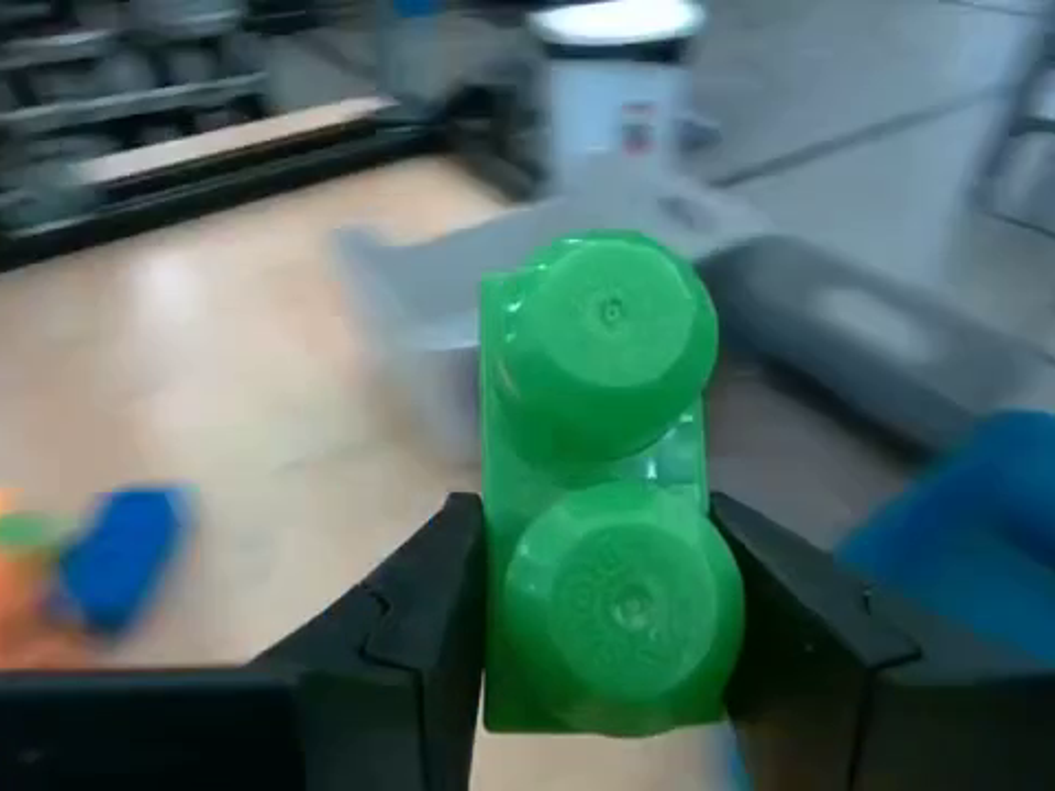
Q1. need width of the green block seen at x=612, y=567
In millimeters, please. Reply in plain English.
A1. A grasp on the green block seen at x=612, y=567 requires a jaw opening of about 29 millimeters.

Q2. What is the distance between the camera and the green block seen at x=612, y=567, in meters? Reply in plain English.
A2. Looking through the camera, the green block seen at x=612, y=567 is about 0.08 meters away.

